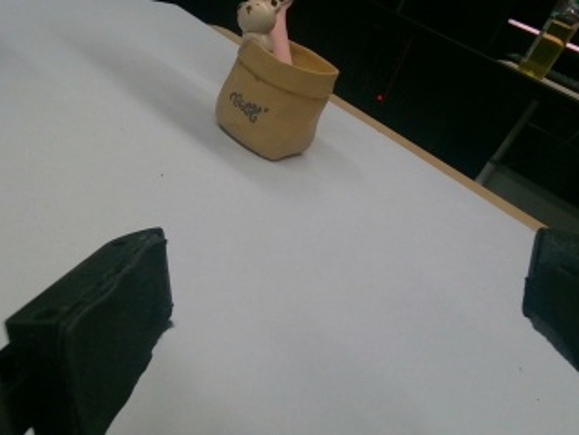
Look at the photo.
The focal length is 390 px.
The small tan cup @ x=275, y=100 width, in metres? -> Just about 0.078 metres.
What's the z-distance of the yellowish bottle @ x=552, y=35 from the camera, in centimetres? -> It's about 108.5 centimetres away.
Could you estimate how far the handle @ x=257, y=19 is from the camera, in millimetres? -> Maybe 279 millimetres.
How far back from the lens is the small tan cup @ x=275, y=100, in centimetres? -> It's 28.9 centimetres away.
